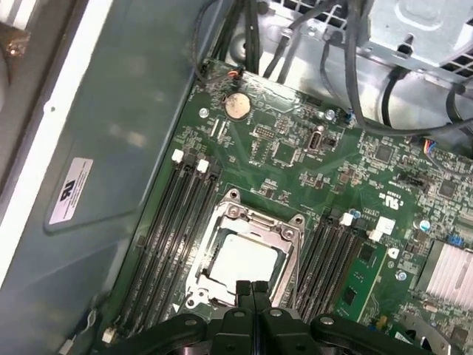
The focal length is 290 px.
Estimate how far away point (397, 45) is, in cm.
15.3
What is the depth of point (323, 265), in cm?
23.0
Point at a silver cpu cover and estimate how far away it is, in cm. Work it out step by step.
Location: (247, 244)
Opposite edges: (200, 244), (290, 278)
Size in the image = √((290 - 200)² + (278 - 244)²) = 96 px
Actual size ≈ 7.6 cm
Distance from the camera = focal length · actual size / size in the image = 290 · 7.6 / 96 = 23.0 cm
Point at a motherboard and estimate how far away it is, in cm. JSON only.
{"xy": [275, 192], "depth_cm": 23.5}
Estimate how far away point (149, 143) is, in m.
0.201
